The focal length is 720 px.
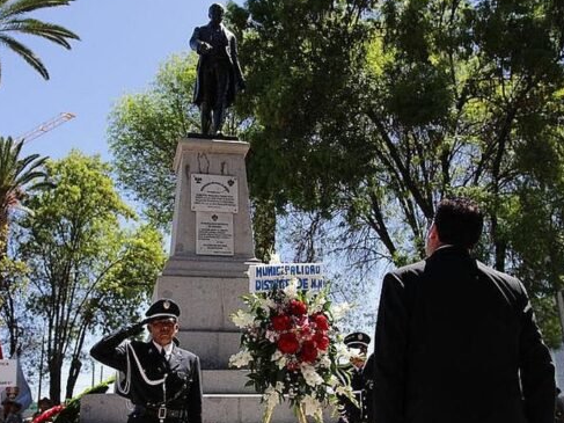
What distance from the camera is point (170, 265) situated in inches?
466

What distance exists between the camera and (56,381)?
114 ft

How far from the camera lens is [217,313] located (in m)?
11.5

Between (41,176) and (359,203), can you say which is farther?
(41,176)

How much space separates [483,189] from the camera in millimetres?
19332

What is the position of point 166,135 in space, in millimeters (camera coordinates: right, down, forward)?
(-5379, -3545, 33453)

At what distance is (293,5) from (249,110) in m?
3.22

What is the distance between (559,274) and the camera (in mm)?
18241

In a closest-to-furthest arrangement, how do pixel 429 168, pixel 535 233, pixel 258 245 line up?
pixel 535 233 → pixel 429 168 → pixel 258 245

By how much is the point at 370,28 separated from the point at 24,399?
17748 mm

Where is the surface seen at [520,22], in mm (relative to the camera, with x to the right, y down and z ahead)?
(6096, -4825, 18929)

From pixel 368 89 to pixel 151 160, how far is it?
55.0 ft

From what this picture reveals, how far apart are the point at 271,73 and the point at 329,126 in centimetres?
215

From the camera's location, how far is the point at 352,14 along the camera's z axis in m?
20.8

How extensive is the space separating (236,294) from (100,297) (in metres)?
26.2

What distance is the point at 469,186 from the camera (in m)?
20.1

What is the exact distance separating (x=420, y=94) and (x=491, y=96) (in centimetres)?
273

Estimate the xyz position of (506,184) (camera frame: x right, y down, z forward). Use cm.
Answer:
(641, -75, 2098)

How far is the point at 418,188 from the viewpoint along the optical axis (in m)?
21.5

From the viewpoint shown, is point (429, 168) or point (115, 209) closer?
point (429, 168)

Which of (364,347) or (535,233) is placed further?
(535,233)

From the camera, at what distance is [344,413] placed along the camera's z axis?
24.3 feet

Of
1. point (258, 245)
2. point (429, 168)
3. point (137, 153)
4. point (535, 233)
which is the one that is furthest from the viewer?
point (137, 153)
